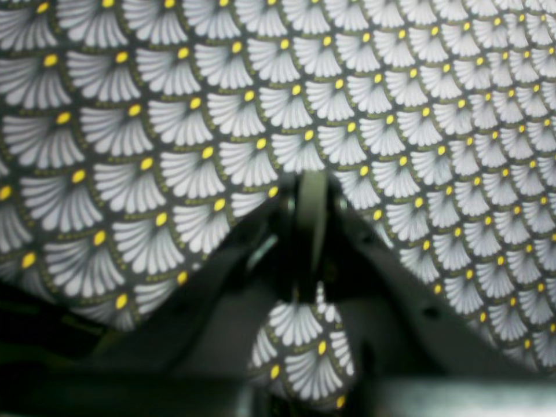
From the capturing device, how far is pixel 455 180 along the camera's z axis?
0.198 m

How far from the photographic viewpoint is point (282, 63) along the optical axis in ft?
0.592

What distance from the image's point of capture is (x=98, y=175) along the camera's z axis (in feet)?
0.486

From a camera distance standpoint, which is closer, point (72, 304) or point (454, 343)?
point (454, 343)

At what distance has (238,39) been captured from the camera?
17.5 cm

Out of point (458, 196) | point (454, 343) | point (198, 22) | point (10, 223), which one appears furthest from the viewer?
point (458, 196)

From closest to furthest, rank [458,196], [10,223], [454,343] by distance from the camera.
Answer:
[454,343], [10,223], [458,196]

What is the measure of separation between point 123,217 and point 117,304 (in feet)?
0.126

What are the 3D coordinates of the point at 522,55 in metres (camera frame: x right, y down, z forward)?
(0.189, -0.118, 0.227)

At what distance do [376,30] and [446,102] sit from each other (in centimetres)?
6.7

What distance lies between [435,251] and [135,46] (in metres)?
0.199

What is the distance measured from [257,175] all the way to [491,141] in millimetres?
169

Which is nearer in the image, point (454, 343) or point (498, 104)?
point (454, 343)

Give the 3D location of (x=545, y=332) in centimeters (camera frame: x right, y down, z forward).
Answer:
(18.2, 8.4, 19.7)

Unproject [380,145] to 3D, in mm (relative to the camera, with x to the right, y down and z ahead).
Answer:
(63, -39, 189)

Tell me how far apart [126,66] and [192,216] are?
0.260ft

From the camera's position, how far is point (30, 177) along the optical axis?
0.463 ft

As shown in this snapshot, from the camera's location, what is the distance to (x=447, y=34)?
21.3cm

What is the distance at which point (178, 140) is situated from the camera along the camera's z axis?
0.160 meters

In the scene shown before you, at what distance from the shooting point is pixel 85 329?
139mm

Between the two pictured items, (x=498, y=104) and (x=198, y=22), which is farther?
(x=498, y=104)

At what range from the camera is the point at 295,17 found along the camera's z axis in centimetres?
18.7

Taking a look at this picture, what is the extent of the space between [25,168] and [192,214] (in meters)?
0.070
